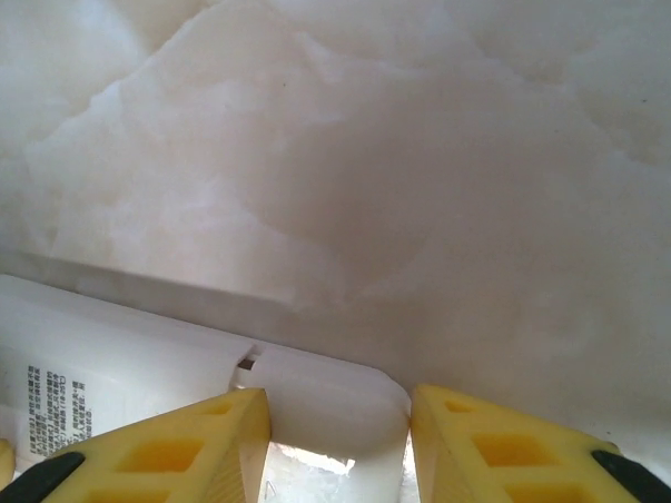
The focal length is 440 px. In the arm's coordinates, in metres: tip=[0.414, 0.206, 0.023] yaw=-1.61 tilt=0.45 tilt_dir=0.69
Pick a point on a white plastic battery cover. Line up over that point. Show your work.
White plastic battery cover: at (77, 366)
Going straight down, the gripper lands at: (339, 406)
Gap right in the image ≈ -0.064 m
Gap up in the image ≈ 0.003 m
Image right, in the arm's axes = (cos(yaw), sin(yaw)) = (cos(-1.61), sin(-1.61)) = (-0.039, -0.999)
Image up, in the arm's axes = (-sin(yaw), cos(yaw)) = (0.999, -0.039)
Move = gap right × image right + gap up × image up = -0.064 × (-0.039, -0.999) + 0.003 × (0.999, -0.039) = (0.005, 0.064) m
New position = tip + move = (0.414, 0.206) + (0.005, 0.064) = (0.419, 0.270) m
Distance to move = √(0.005² + 0.064²) = 0.064 m
Already lined up (within 0.02 m)? 0.064 ≥ 0.02, so no
